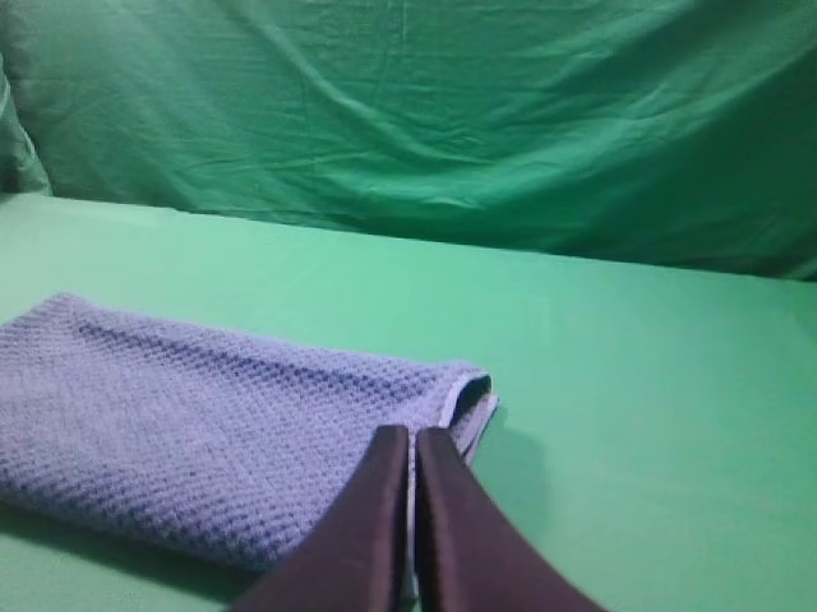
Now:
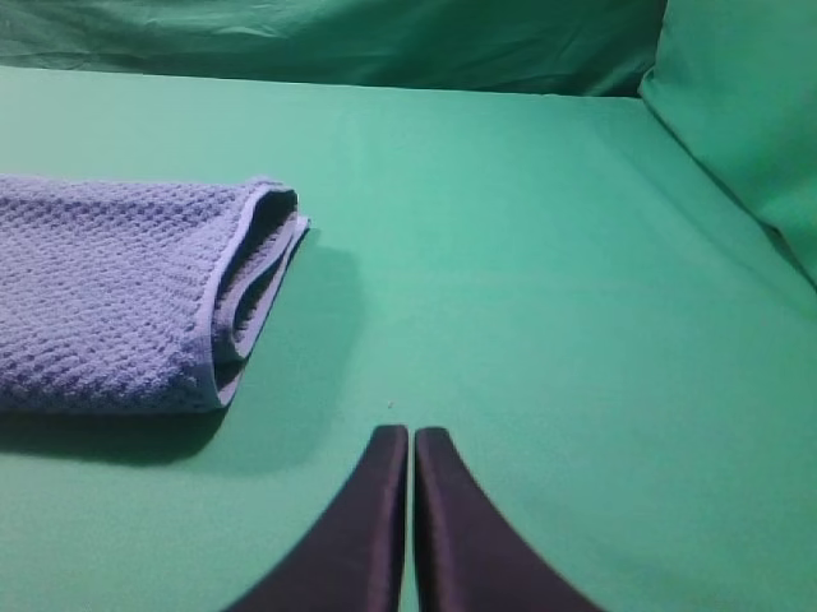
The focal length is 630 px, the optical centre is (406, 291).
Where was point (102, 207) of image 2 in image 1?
[325, 375]
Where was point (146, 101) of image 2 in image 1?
[359, 261]
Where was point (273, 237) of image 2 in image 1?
[467, 418]
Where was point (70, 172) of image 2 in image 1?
[296, 327]
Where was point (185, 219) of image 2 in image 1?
[392, 395]
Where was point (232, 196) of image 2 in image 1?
[434, 377]
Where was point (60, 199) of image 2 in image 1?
[292, 364]
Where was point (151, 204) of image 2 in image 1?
[365, 377]
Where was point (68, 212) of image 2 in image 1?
[297, 376]
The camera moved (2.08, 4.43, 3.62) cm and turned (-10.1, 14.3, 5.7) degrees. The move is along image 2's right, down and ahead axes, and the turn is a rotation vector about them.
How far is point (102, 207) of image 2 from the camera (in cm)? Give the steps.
Same point in image 1: (325, 375)
Lens distortion: small
Corrected for the turn = (325, 375) rotated by (10.1, -14.3, -5.7) degrees = (162, 281)
Shift in y = 281 - 207 = 74 px
Pixels from centre = 281 - 291 = -10 px
Depth = (focal length × move down - pixels from centre × move ahead) / shift = (630 × 4.43 - (-10) × 3.62) / 74 = (2790.9 - (-36.2)) / 74 = 2827.1 / 74 = 38.2 cm
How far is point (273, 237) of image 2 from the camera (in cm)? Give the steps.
Same point in image 1: (467, 418)
Lens distortion: small
Corrected for the turn = (467, 418) rotated by (10.1, -14.3, -5.7) degrees = (316, 307)
Shift in y = 307 - 237 = 70 px
Pixels from centre = 307 - 291 = 16 px
Depth = (focal length × move down - pixels from centre × move ahead) / shift = (630 × 4.43 - 16 × 3.62) / 70 = (2790.9 - 57.92) / 70 = 2732.98 / 70 = 39.0 cm
